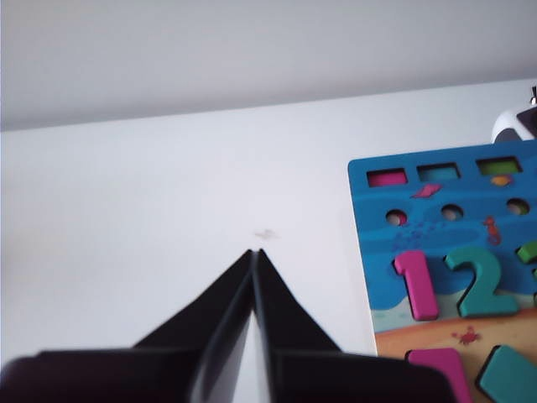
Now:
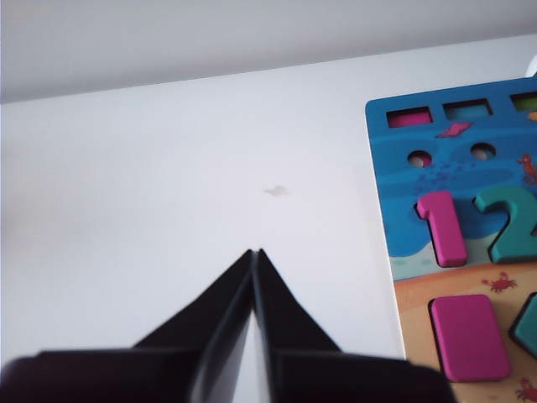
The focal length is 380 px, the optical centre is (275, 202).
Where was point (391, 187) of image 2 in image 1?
[371, 243]
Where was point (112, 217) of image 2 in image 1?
[108, 259]
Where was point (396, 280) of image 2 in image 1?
[376, 332]
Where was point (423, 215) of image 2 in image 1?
[400, 271]
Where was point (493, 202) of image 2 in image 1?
[461, 262]
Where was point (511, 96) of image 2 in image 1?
[477, 161]
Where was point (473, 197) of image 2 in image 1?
[444, 256]
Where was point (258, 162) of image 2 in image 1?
[248, 206]
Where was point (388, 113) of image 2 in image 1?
[368, 173]
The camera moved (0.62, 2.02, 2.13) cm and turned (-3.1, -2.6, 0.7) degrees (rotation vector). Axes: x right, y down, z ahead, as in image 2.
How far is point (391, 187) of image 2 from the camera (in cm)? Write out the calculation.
Same point in image 1: (371, 243)
Lens distortion: small
With the camera's turn undone = (371, 243) rotated by (3.1, 2.6, -0.7) degrees = (389, 221)
Shift in y = 221 - 187 = 34 px
Pixels from centre = 221 - 202 = 19 px
Depth = (focal length · move down - pixels from centre · move ahead) / shift = (380 · 2.02 - 19 · 2.13) / 34 = (767.6 - 40.47) / 34 = 727.13 / 34 = 21.4 cm
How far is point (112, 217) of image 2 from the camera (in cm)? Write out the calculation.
Same point in image 1: (108, 259)
Lens distortion: small
With the camera's turn undone = (108, 259) rotated by (3.1, 2.6, -0.7) degrees = (130, 239)
Shift in y = 239 - 217 = 22 px
Pixels from centre = 239 - 202 = 37 px
Depth = (focal length · move down - pixels from centre · move ahead) / shift = (380 · 2.02 - 37 · 2.13) / 22 = (767.6 - 78.81) / 22 = 688.79 / 22 = 31.3 cm
